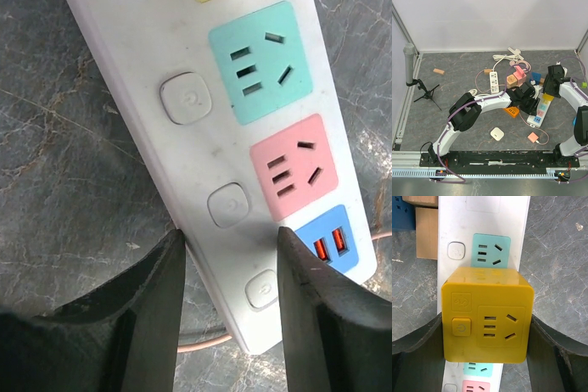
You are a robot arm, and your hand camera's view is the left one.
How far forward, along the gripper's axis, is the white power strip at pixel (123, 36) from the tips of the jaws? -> 2.2 cm forward.
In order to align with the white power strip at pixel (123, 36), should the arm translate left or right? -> Hmm, left.
